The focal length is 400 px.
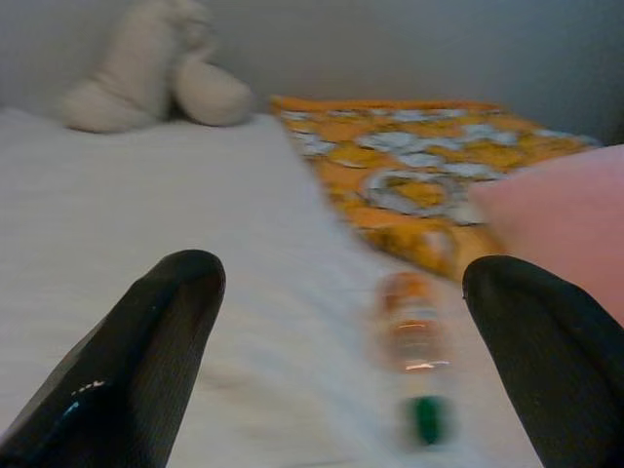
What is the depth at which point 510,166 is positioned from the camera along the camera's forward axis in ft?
2.72

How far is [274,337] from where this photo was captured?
38.3cm

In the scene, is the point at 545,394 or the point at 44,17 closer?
the point at 545,394

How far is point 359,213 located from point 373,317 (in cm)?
21.0

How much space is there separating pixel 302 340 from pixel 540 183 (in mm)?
295

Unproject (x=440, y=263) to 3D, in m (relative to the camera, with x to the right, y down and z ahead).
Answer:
(0.148, 0.036, 0.479)

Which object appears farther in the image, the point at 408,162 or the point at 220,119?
the point at 220,119

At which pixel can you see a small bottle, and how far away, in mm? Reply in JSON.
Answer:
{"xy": [414, 335], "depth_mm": 352}

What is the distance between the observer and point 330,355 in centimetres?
36.9

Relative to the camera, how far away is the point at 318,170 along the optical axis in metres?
0.76

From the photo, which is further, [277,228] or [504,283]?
[277,228]

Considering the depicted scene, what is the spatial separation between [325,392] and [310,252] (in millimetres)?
226

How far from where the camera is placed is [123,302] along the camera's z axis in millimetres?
71

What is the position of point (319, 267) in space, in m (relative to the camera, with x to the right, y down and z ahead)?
(0.002, 0.042, 0.497)

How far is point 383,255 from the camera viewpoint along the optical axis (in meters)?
0.53

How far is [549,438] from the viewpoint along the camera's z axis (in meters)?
0.07

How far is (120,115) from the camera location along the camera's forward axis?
934 millimetres

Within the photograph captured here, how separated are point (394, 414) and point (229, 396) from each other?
0.13m
